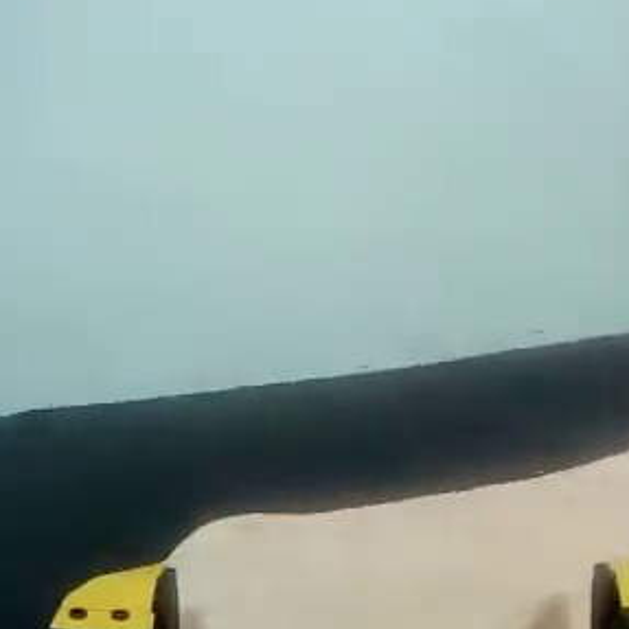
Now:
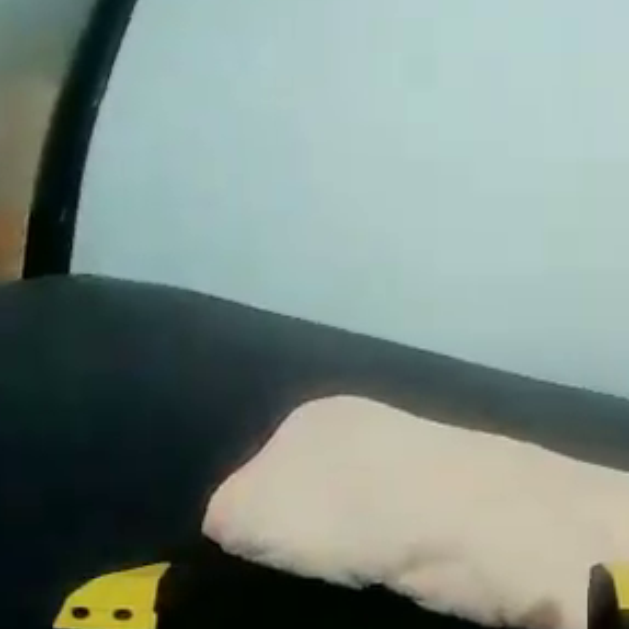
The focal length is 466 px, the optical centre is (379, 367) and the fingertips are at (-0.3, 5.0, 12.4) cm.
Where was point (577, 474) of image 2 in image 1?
[528, 498]
